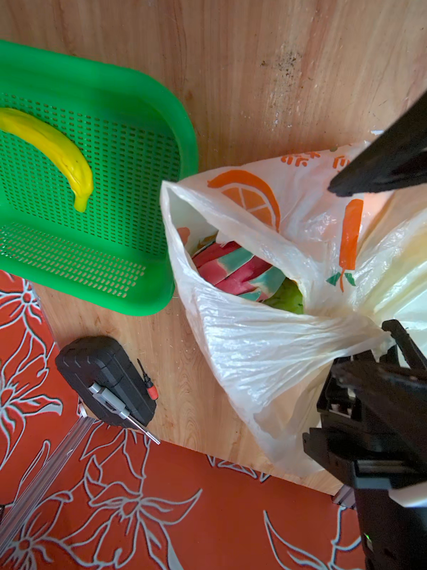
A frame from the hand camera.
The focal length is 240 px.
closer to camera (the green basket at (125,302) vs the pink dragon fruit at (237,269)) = pink dragon fruit
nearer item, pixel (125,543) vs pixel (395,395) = pixel (395,395)
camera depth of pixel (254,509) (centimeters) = 65.9
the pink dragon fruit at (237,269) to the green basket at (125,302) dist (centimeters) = 17.3
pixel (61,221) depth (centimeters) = 39.0
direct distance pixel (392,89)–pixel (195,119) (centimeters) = 18.3
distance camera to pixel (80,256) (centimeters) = 37.5
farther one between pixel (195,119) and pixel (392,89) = pixel (195,119)
